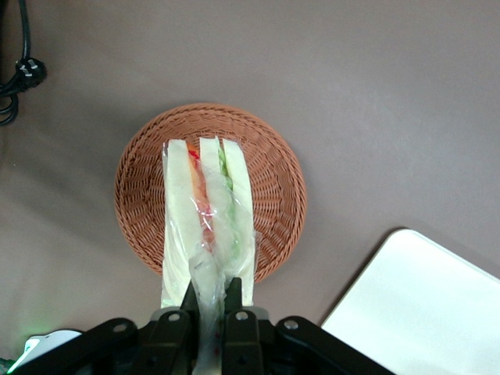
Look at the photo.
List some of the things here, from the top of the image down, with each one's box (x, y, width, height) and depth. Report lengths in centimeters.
- black power cable: [0, 0, 47, 127], 45.7 cm
- brown wicker basket: [115, 103, 191, 179], 48.7 cm
- white tray: [323, 230, 177, 145], 53.5 cm

